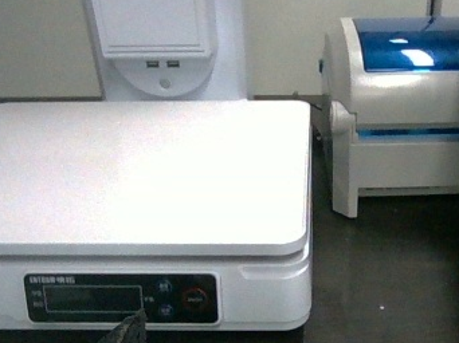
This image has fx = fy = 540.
[request] Is the scale at (10, 256) to the gripper's left or to its right?
A) right
B) left
[reply] B)
[request] How much more must the gripper move forward for its fingers to be level with the scale at (10, 256)?
A) 36.4 cm
B) 21.4 cm
C) 62.2 cm
[reply] B)
